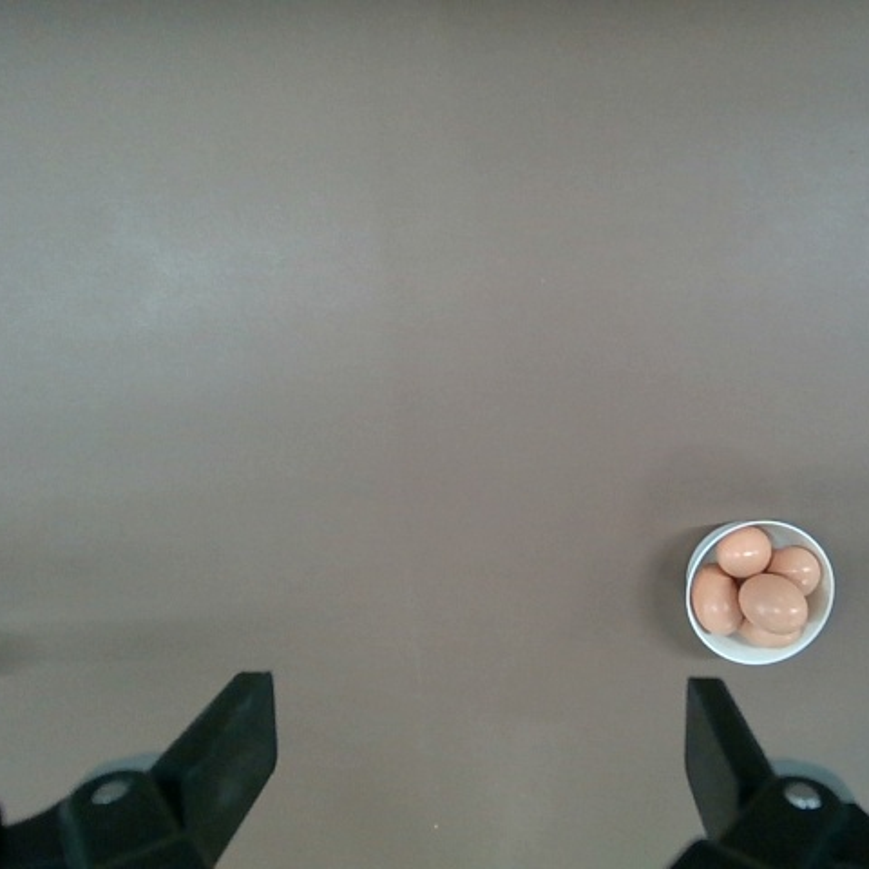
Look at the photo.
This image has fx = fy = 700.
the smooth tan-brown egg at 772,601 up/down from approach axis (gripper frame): Down: 11 cm.
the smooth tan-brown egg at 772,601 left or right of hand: Right.
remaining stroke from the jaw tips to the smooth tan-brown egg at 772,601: 35 cm.
